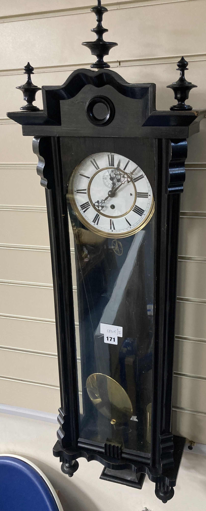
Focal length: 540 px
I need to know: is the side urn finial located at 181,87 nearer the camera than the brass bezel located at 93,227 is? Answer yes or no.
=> yes
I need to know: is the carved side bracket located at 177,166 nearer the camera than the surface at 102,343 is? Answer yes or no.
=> yes
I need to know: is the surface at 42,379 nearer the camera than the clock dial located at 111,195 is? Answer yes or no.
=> no
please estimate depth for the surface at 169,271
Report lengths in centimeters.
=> 107.1 centimeters
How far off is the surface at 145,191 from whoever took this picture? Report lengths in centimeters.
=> 104.2 centimeters
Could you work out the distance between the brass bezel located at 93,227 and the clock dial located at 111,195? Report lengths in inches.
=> 3.1 inches
